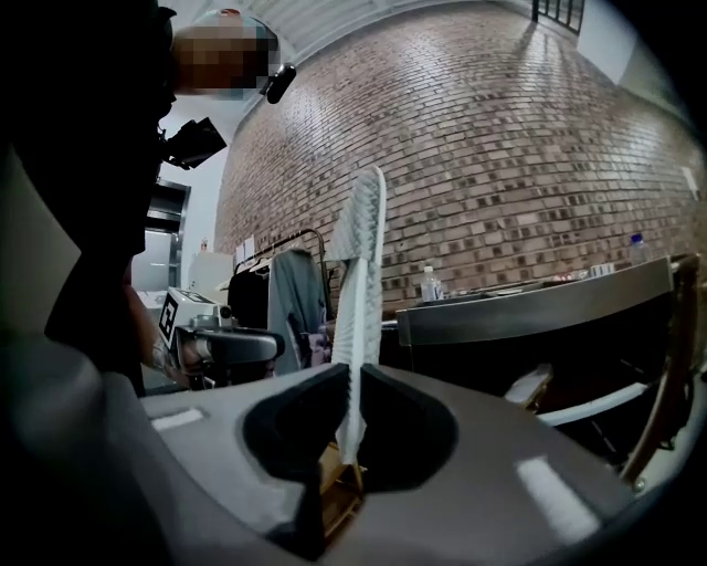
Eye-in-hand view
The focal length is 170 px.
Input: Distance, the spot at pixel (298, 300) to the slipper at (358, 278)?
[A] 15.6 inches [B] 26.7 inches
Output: B
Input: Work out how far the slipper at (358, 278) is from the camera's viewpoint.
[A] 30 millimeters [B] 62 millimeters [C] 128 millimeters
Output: C
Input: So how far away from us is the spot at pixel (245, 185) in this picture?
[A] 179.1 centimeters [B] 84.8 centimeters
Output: A
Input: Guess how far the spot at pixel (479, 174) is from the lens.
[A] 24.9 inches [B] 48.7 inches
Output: A
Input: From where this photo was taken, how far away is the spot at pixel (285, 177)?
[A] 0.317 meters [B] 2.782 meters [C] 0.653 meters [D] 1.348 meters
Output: D
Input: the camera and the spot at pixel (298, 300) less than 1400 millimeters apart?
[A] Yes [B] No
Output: A
